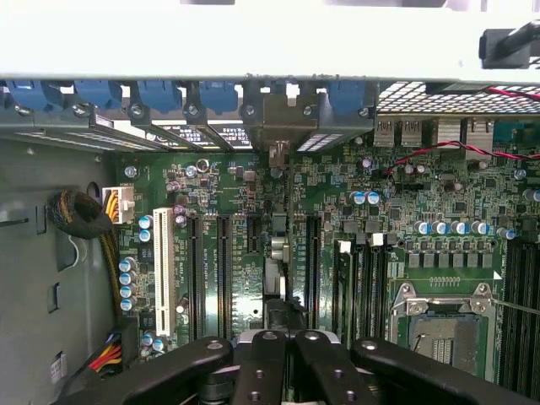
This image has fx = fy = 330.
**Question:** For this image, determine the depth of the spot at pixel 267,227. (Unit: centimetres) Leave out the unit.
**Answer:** 23

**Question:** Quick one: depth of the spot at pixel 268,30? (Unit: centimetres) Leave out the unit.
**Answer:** 8

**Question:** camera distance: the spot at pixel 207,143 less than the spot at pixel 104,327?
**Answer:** yep

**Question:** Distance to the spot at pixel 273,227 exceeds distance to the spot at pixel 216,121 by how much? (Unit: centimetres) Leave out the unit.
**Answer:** 5

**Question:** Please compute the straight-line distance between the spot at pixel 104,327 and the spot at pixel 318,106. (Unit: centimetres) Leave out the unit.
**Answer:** 20

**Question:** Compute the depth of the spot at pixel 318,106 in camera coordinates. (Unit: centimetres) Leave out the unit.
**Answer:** 12

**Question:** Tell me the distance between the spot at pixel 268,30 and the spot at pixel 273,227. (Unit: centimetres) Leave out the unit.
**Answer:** 11

